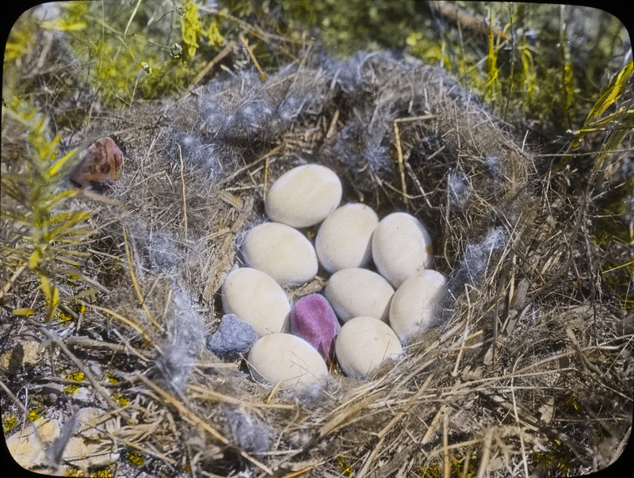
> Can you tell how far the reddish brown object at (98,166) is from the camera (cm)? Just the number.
51.6
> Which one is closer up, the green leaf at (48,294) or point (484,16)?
green leaf at (48,294)
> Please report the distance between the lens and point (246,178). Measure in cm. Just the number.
57.1
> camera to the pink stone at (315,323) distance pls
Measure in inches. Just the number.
19.9
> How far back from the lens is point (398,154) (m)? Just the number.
0.561
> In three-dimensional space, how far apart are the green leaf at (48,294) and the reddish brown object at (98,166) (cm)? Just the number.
11.3
